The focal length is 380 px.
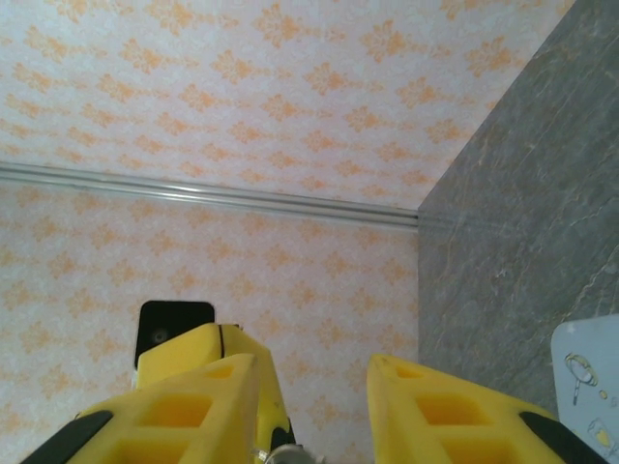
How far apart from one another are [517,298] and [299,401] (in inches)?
18.08

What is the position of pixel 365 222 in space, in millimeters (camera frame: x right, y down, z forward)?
(112, -13, 825)

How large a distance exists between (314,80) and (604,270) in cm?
38.5

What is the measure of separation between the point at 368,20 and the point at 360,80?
89 mm

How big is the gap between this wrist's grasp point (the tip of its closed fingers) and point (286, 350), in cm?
66.3

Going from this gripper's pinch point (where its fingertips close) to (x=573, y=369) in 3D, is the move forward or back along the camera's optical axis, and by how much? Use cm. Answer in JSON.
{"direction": "forward", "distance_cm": 10.2}

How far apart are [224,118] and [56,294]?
1.625 ft

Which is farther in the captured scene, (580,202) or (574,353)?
(580,202)

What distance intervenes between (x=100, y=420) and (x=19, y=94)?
0.72 metres

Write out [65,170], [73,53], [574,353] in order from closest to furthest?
[574,353]
[73,53]
[65,170]

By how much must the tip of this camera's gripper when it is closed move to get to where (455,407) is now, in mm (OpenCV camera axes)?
(27, -1, -22)

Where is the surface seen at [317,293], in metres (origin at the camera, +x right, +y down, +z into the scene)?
(0.009, 0.131, 0.768)

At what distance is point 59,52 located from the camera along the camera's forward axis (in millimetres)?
501

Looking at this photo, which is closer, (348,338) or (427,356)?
(427,356)

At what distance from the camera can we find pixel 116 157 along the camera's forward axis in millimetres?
737

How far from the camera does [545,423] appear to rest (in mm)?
61

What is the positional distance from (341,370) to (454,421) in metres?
0.68

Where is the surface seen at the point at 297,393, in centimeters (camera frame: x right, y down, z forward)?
(-3.0, 30.5, 69.6)

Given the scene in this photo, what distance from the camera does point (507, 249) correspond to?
16.31 inches

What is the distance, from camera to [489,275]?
0.45 meters

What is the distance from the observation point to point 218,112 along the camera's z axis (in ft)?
1.92

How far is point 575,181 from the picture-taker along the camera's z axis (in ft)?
1.04

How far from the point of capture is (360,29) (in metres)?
0.42

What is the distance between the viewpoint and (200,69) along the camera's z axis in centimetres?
50.3

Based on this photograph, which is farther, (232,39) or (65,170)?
(65,170)

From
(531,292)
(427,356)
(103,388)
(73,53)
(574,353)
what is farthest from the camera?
(103,388)

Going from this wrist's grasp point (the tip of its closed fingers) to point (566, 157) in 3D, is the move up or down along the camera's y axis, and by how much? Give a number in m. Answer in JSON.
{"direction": "up", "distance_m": 0.099}
